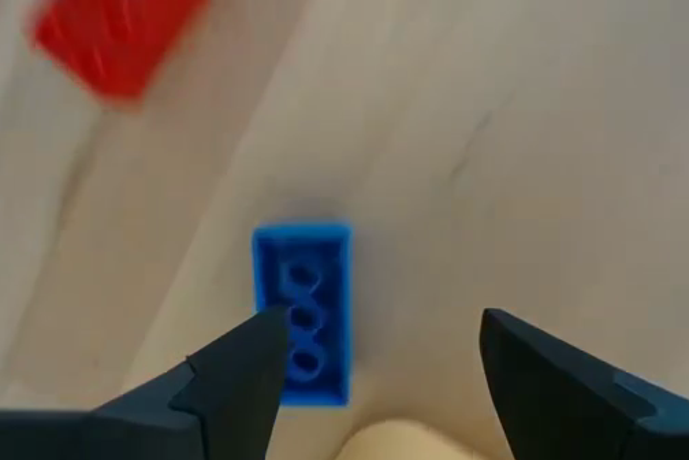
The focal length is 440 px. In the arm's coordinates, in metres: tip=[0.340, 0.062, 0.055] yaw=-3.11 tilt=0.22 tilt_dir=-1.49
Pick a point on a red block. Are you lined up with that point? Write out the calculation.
Red block: pixel (110, 39)
Where the gripper would land: (374, 279)
Offset right in the picture ≈ -0.083 m
Offset up in the picture ≈ 0.082 m
Picture right, in the arm's axes = (cos(yaw), sin(yaw)) = (cos(-3.11), sin(-3.11)) = (-1.000, -0.032)
Picture up, in the arm's axes = (-sin(yaw), cos(yaw)) = (0.032, -1.000)
Move = offset right · picture right + offset up · picture up = -0.083 · (-1.000, -0.032) + 0.082 · (0.032, -1.000) = (0.086, -0.079) m
Target = tip + move = (0.340, 0.062) + (0.086, -0.079) = (0.426, -0.017) m
Distance to move = √(0.086² + (-0.079)²) = 0.117 m
Lined up (within 0.02 m)? 0.117 ≥ 0.02, so no
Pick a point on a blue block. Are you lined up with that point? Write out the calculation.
Blue block: pixel (301, 251)
Where the gripper would land: (374, 279)
Offset right in the picture ≈ -0.026 m
Offset up in the picture ≈ 0.014 m
Picture right, in the arm's axes = (cos(yaw), sin(yaw)) = (cos(-3.11), sin(-3.11)) = (-1.000, -0.032)
Picture up, in the arm's axes = (-sin(yaw), cos(yaw)) = (0.032, -1.000)
Move = offset right · picture right + offset up · picture up = -0.026 · (-1.000, -0.032) + 0.014 · (0.032, -1.000) = (0.026, -0.013) m
Target = tip + move = (0.340, 0.062) + (0.026, -0.013) = (0.366, 0.049) m
Distance to move = √(0.026² + (-0.013)²) = 0.029 m
Lined up (within 0.02 m)? 0.029 ≥ 0.02, so no
